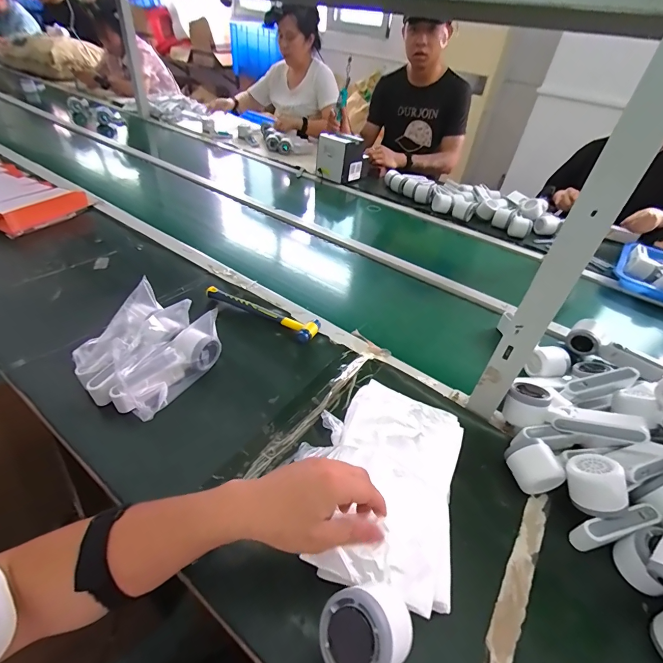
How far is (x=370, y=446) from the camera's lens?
0.44 m

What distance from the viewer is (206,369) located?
0.59 meters

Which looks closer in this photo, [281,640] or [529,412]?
[281,640]

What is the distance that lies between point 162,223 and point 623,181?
164.4 centimetres

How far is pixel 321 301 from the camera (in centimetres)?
178.9

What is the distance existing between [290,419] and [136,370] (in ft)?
0.75

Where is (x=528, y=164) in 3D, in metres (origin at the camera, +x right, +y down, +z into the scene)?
(1.207, -1.020, 2.196)

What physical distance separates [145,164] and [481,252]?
5.610 feet

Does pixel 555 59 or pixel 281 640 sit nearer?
pixel 281 640

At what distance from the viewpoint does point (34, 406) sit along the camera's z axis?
20.46 inches

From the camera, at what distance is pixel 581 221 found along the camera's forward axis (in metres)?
0.36

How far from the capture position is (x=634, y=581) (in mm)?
410

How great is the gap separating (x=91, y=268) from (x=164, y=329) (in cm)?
36.9

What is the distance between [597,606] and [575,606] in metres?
0.03

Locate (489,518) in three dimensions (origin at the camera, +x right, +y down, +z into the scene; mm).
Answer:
(198, 234, 450)

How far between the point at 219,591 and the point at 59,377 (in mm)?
393

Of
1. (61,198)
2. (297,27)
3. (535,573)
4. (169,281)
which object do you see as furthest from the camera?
(297,27)

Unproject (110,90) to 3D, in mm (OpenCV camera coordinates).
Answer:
(-1324, -1440, 2149)

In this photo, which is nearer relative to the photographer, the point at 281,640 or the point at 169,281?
the point at 281,640

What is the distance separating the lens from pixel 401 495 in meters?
0.41

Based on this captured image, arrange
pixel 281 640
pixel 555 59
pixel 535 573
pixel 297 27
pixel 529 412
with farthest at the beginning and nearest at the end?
pixel 555 59 > pixel 297 27 > pixel 529 412 > pixel 535 573 > pixel 281 640

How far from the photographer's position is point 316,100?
1.77 m

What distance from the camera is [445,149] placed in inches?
60.04
